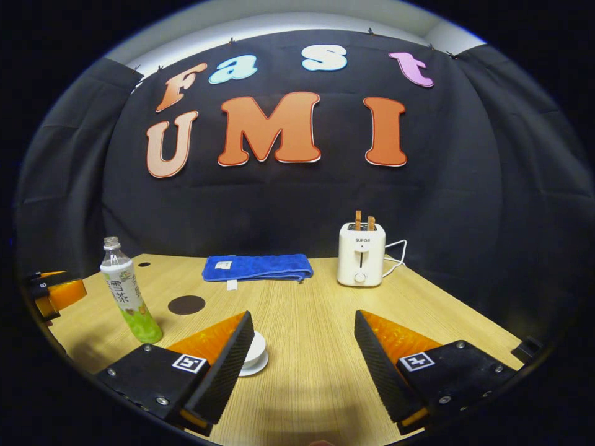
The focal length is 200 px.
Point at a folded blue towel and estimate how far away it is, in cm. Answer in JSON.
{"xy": [256, 267], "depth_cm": 58.8}
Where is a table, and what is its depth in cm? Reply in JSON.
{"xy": [312, 371], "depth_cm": 20.5}
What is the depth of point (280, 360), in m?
0.232
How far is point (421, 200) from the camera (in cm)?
66.6
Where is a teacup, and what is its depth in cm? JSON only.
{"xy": [255, 353], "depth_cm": 19.5}
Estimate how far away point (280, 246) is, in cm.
73.2
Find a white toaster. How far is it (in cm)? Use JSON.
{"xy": [361, 261], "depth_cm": 48.8}
